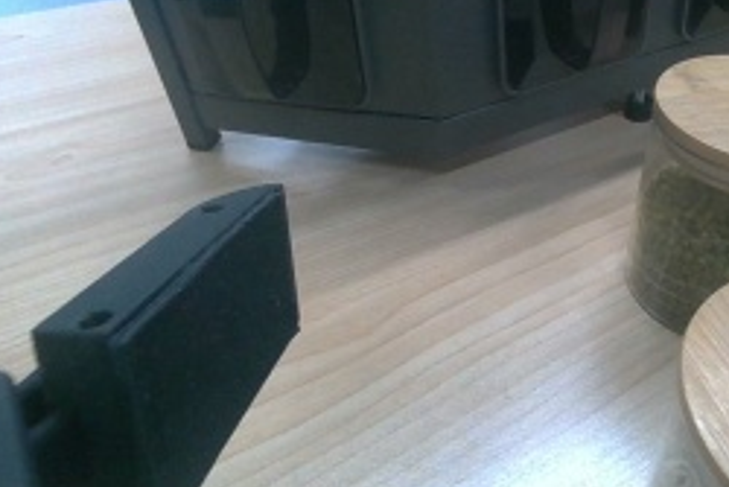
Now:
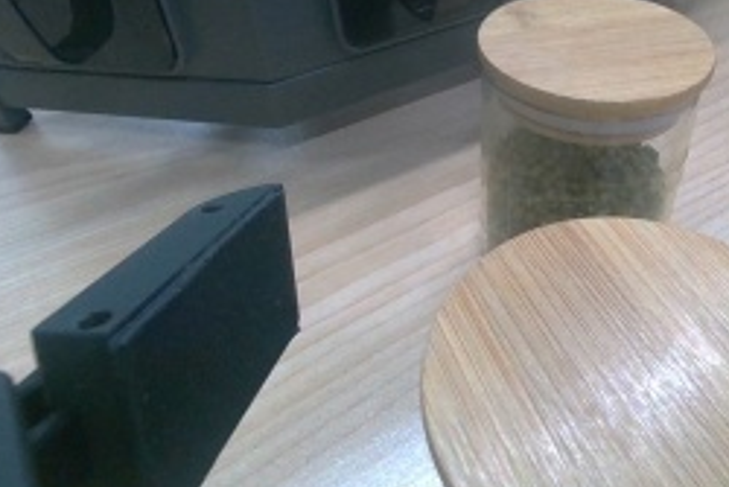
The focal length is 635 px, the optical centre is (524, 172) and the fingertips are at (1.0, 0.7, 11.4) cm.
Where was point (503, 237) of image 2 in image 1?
[657, 271]
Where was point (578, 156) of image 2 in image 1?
[726, 202]
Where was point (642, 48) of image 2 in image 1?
out of view
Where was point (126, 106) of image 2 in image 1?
[309, 133]
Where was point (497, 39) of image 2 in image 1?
[673, 100]
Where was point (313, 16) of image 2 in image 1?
[482, 63]
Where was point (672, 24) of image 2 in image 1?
out of view
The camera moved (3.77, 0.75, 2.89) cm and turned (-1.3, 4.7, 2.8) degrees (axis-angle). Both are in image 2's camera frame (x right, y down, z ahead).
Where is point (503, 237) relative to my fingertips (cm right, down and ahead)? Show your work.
Match in image 1: (657, 271)
Lens distortion: small
With the camera's turn undone = (657, 271) rotated by (1.3, -4.7, -2.8) degrees = (607, 250)
Disparity in x = 607 - 503 = 104 px
Pixels from centre = 607 - 524 = 83 px
Depth = (focal length · move right - pixels from centre · move ahead) / disparity = (635 · 3.77 - 83 · 2.89) / 104 = (2393.95 - 239.87) / 104 = 2154.08 / 104 = 20.7 cm
Right of the camera = (x - centre x) · depth / focal length = (503 - 524) · 20.7 / 635 = -0.7 cm
Down from the camera = (y - centre y) · depth / focal length = (237 - 172) · 20.7 / 635 = 2.1 cm
Offset = (right, down, depth) - fingertips = (-0.7, 2.1, 20.7) - (1.0, 0.7, 11.4) = (-1.7, 1.4, 9.3) cm
Between the fingers? no
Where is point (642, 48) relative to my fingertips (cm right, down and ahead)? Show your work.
Match in image 1: out of view, so can't triangulate
Depth by eye ≈ 17.7 cm
Right of the camera = (x - centre x) · depth / focal length = (642 - 524) · 17.7 / 635 = 3.3 cm
Down from the camera = (y - centre y) · depth / focal length = (48 - 172) · 17.7 / 635 = -3.5 cm
Offset = (right, down, depth) - fingertips = (3.3, -3.5, 17.7) - (1.0, 0.7, 11.4) = (2.3, -4.2, 6.3) cm
Between the fingers? no
